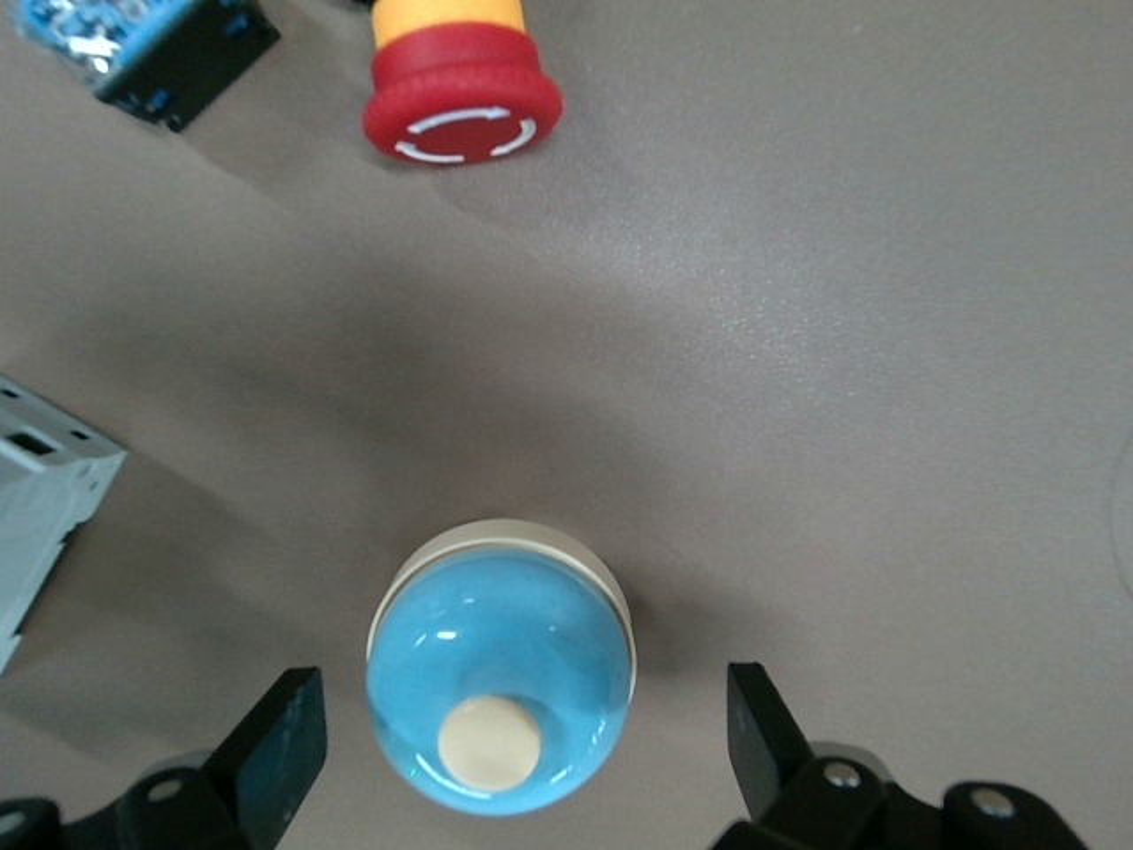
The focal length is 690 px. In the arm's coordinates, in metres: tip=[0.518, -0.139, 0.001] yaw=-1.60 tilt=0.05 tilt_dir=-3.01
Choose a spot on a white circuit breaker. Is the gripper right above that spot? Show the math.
White circuit breaker: pixel (61, 464)
Going straight down, the gripper lands at: (525, 677)
Offset right in the image ≈ -0.093 m
Offset up in the image ≈ 0.057 m
Image right, in the arm's axes = (cos(yaw), sin(yaw)) = (cos(-1.60), sin(-1.60)) = (-0.029, -1.000)
Image up, in the arm's axes = (-sin(yaw), cos(yaw)) = (1.000, -0.029)
Move = offset right · image right + offset up · image up = -0.093 · (-0.029, -1.000) + 0.057 · (1.000, -0.029) = (0.060, 0.091) m
New position = tip + move = (0.518, -0.139) + (0.060, 0.091) = (0.578, -0.048) m
Distance to move = √(0.060² + 0.091²) = 0.109 m
Lined up (within 0.02 m)? 0.109 ≥ 0.02, so no
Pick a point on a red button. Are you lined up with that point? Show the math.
Red button: pixel (462, 89)
Going straight down, the gripper lands at: (525, 677)
Offset right in the image ≈ -0.006 m
Offset up in the image ≈ 0.124 m
Image right, in the arm's axes = (cos(yaw), sin(yaw)) = (cos(-1.60), sin(-1.60)) = (-0.029, -1.000)
Image up, in the arm's axes = (-sin(yaw), cos(yaw)) = (1.000, -0.029)
Move = offset right · image right + offset up · image up = -0.006 · (-0.029, -1.000) + 0.124 · (1.000, -0.029) = (0.124, 0.002) m
New position = tip + move = (0.518, -0.139) + (0.124, 0.002) = (0.642, -0.137) m
Distance to move = √(0.124² + 0.002²) = 0.124 m
Lined up (within 0.02 m)? 0.124 ≥ 0.02, so no
